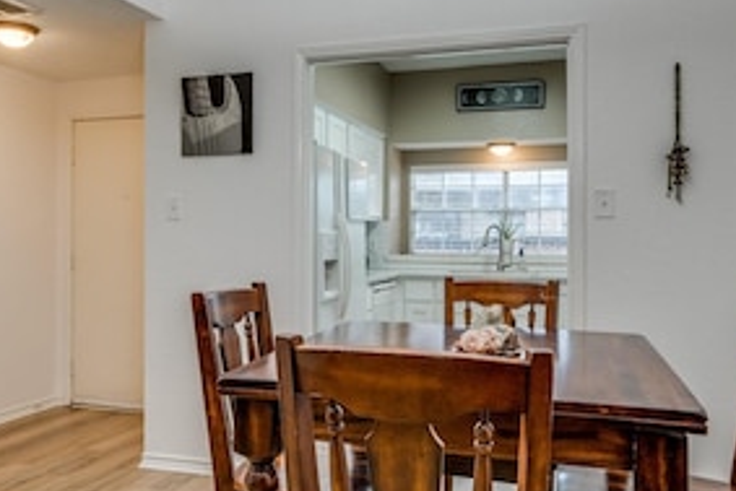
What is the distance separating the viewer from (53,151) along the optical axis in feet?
15.7

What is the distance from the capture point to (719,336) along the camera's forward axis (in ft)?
9.42

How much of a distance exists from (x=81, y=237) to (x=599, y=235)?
344 centimetres

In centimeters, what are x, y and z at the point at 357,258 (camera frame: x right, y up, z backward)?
(-7, -9, -476)

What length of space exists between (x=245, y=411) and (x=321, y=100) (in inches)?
129

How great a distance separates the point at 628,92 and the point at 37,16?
9.27 ft

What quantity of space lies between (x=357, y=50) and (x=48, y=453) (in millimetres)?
2680

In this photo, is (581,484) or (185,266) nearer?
(581,484)

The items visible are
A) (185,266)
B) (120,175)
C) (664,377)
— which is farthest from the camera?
(120,175)

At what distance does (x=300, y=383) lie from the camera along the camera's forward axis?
1.09m

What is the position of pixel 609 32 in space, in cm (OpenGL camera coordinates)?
(102, 90, -297)

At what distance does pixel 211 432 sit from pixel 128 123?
343 centimetres

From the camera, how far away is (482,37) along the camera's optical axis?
123 inches

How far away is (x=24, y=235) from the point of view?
4536 millimetres

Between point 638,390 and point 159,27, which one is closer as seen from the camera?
point 638,390

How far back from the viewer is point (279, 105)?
3383 mm

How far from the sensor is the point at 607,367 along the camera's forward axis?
165 centimetres

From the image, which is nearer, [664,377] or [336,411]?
[336,411]

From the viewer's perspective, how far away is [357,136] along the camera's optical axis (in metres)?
5.13

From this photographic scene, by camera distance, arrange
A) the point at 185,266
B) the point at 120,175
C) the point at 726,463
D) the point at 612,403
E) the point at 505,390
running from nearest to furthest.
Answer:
1. the point at 505,390
2. the point at 612,403
3. the point at 726,463
4. the point at 185,266
5. the point at 120,175

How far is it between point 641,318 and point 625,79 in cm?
100

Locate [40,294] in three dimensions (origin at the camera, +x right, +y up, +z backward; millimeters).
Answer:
(-2189, -328, -4664)

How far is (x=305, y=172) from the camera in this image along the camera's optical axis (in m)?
3.39
